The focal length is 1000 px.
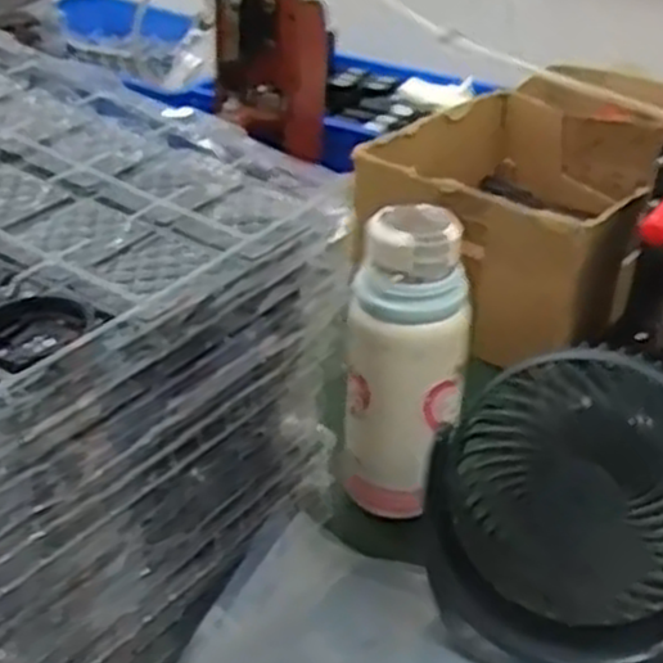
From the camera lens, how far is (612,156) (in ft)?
3.250

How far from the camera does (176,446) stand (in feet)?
1.572

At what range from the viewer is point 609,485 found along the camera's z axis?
50.8 centimetres

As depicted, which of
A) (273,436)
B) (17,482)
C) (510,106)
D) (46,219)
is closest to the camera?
(17,482)

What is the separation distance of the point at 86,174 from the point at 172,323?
133 millimetres

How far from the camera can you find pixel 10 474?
0.401m

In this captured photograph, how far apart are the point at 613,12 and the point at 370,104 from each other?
0.986 ft

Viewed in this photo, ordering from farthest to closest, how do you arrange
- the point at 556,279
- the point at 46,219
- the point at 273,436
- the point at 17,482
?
the point at 556,279, the point at 273,436, the point at 46,219, the point at 17,482

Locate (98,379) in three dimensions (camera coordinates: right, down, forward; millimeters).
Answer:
(-96, 20, 421)

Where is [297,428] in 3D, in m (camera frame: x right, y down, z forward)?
(-0.020, 0.059, 0.602)

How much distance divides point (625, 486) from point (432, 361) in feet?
0.459

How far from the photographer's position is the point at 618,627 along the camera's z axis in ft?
1.718

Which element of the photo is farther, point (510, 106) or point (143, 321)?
point (510, 106)

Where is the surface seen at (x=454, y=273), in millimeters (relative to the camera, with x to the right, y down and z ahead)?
(72, -34, 579)

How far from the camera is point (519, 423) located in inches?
20.42

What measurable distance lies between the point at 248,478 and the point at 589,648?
8.25 inches

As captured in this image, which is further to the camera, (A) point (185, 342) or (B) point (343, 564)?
(B) point (343, 564)

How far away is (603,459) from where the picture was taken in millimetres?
508

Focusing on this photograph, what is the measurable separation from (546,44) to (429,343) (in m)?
0.719

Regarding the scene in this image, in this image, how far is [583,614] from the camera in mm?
518

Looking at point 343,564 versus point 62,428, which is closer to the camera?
point 62,428

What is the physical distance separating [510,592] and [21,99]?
42.1 centimetres

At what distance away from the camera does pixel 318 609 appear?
0.551 metres
